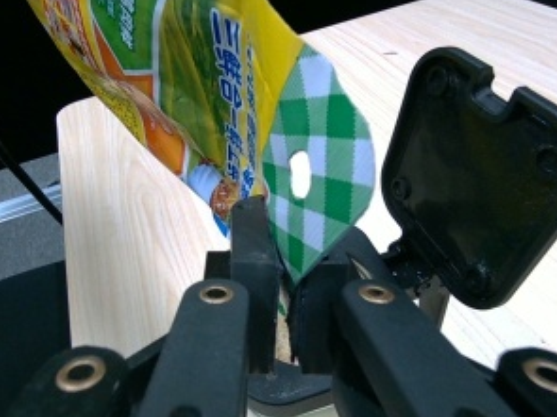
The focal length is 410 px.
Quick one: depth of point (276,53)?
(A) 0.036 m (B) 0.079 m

(B)

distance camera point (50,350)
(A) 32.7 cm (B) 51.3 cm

(A)

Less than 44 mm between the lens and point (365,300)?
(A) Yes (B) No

(B)

